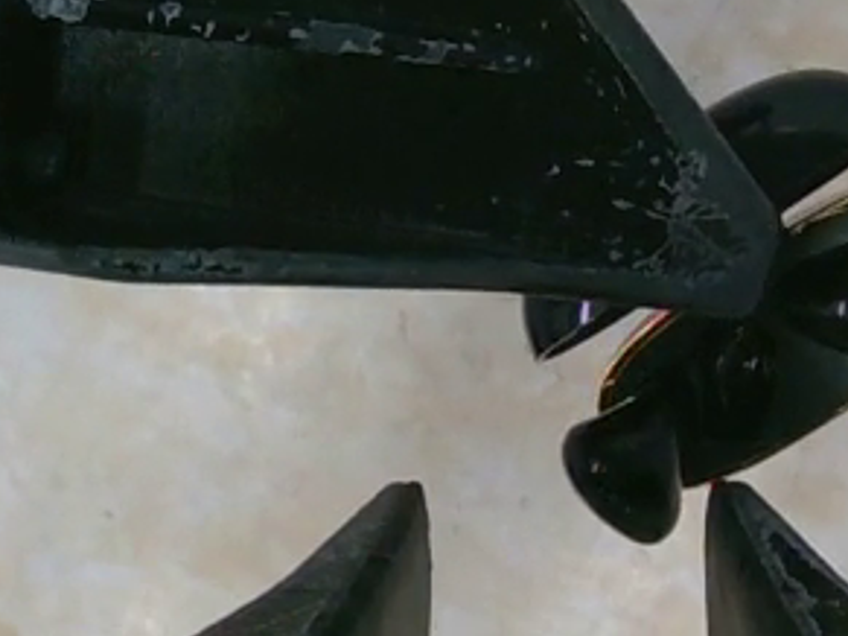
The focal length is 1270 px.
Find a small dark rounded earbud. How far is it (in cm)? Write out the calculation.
Location: (622, 444)
Endpoints: (605, 411), (663, 535)
Apparent span = sqrt((663 - 605)**2 + (535 - 411)**2) = 137 px
True span ~ 1.7 cm
Distance = focal length * true span / apparent span = 1270 * 1.7 / 137 = 15.8 cm
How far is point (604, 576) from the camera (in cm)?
36.5
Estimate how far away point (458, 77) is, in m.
0.12
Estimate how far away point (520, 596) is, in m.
0.37
